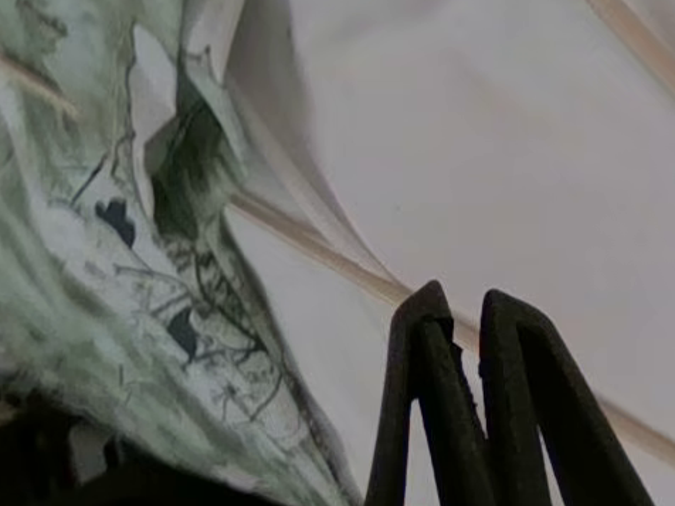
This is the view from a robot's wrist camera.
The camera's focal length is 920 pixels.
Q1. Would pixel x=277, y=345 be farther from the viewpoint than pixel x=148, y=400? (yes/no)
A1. No

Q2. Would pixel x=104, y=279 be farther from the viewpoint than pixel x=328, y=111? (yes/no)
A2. Yes

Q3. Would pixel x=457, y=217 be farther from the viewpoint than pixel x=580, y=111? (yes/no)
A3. Yes

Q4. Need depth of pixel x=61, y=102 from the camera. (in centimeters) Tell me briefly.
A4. Relative to the camera, pixel x=61, y=102 sits at a depth of 25.7 cm.

